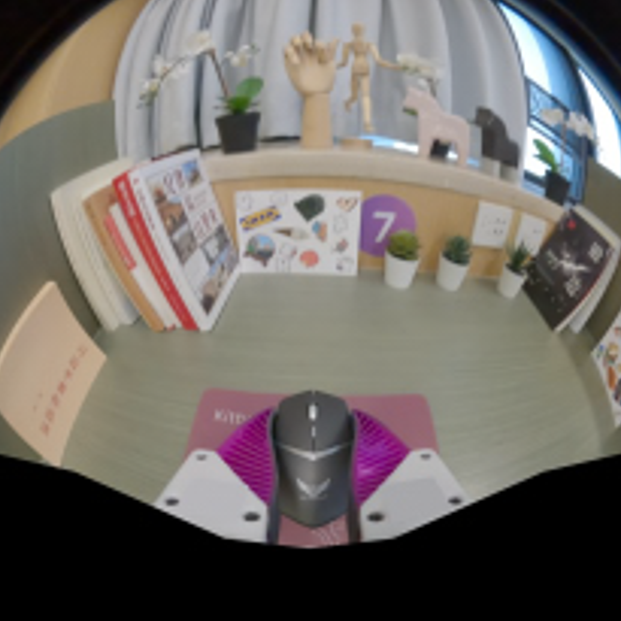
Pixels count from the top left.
The spot at (377, 228) vs the spot at (404, 504): is the first one nearer the camera?
A: Yes
B: No
B
Please estimate how far the spot at (286, 292) lies from the spot at (404, 504).
A: 177.7 centimeters
B: 83.7 centimeters
C: 377.2 centimeters
D: 39.4 centimeters
D
Is the spot at (237, 189) nearer to the camera than the spot at (156, 304), or the other way round?
A: the spot at (237, 189)
B: the spot at (156, 304)
B
the depth at the spot at (398, 177)?
A: 71.7 centimeters
B: 136.7 centimeters
C: 37.6 centimeters
C
